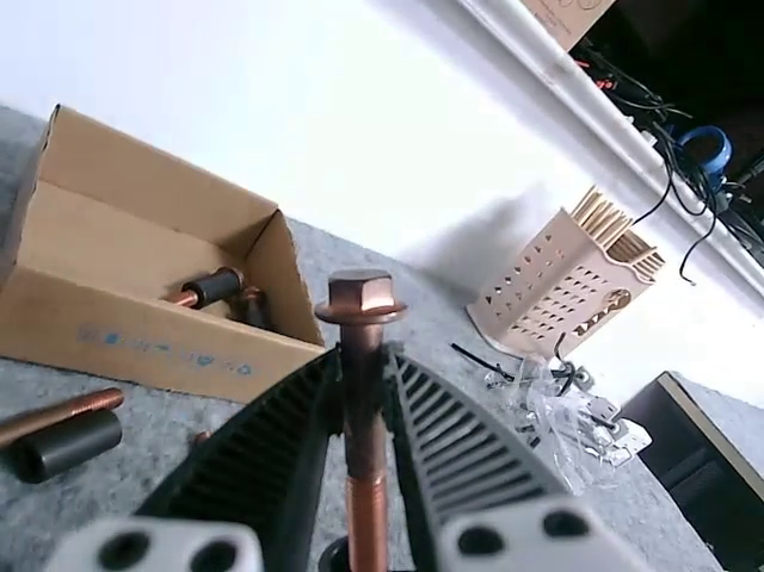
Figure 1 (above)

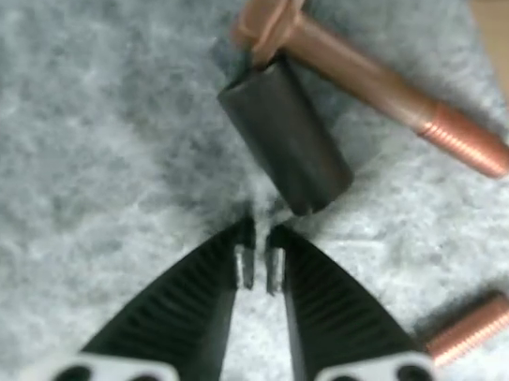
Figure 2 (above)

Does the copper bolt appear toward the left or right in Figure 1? left
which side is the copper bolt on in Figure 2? right
